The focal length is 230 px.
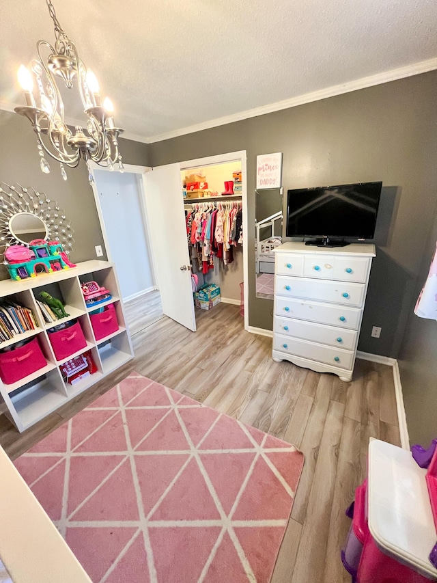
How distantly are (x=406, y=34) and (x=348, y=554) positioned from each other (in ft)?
8.39

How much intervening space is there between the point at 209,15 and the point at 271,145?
126 cm

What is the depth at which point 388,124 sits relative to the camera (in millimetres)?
1768

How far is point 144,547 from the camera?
3.72 ft

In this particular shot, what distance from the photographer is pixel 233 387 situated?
209 cm

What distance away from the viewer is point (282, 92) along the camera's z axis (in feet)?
6.12

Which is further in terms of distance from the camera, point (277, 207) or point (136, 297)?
point (136, 297)

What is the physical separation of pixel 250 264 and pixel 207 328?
105cm

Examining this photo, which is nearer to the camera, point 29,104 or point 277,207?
point 29,104

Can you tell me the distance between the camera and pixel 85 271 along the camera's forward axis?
6.60 ft

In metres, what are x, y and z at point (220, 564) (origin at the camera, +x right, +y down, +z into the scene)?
(0.01, 1.25, 1.07)

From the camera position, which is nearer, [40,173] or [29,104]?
[29,104]

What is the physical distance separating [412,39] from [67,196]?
2.74 metres

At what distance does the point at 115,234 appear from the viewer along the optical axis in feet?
12.5

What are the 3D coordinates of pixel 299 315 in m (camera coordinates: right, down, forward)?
(0.73, 0.21, 2.10)

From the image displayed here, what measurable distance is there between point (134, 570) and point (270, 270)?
7.71 ft

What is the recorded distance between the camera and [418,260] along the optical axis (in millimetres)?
1897

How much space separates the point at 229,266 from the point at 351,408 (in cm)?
250

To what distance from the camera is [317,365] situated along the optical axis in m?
2.16

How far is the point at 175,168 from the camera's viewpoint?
255 cm

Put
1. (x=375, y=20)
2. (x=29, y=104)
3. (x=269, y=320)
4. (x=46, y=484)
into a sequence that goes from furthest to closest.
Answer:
1. (x=269, y=320)
2. (x=46, y=484)
3. (x=375, y=20)
4. (x=29, y=104)

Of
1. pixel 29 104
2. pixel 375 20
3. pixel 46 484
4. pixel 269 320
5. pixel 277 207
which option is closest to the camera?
pixel 29 104

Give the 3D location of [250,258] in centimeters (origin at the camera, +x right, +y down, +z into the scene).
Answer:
(37, -38, 270)
